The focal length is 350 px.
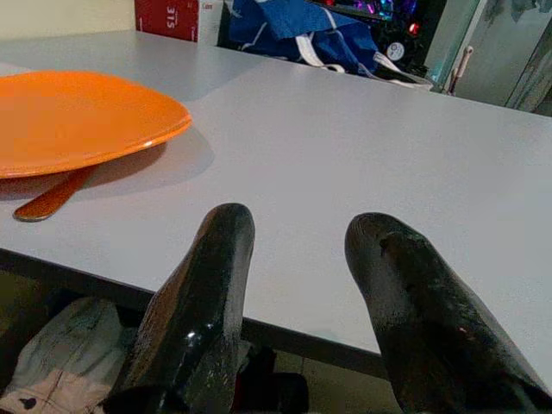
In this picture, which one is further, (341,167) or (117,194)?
(341,167)

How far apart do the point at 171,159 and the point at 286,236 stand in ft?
0.407

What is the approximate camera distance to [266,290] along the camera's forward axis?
17.8 centimetres

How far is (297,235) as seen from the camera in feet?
0.721

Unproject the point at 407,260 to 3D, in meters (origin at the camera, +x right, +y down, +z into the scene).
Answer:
(0.027, 0.012, 0.072)

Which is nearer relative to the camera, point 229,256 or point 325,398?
point 229,256

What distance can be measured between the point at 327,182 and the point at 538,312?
162mm

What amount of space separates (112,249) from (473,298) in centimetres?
17.4

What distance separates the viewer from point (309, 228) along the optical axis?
0.748 feet

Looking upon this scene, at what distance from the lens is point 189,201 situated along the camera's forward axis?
0.235 meters

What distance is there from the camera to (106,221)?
20.4 centimetres

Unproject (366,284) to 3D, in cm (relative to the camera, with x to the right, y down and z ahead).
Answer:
(2.3, 2.1, 8.9)

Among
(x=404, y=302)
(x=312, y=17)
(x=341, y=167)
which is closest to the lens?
(x=404, y=302)

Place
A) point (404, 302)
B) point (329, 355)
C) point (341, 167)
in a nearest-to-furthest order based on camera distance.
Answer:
point (404, 302), point (329, 355), point (341, 167)

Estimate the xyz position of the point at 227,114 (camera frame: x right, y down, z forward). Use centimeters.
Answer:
(-5.6, -10.0, 39.7)

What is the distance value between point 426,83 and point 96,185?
83.8cm

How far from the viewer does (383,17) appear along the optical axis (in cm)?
104.8

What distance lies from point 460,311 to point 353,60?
912 millimetres

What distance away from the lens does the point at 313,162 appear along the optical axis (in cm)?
31.9

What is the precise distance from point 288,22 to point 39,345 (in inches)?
32.86

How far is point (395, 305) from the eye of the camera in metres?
0.072

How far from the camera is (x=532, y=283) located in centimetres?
21.8
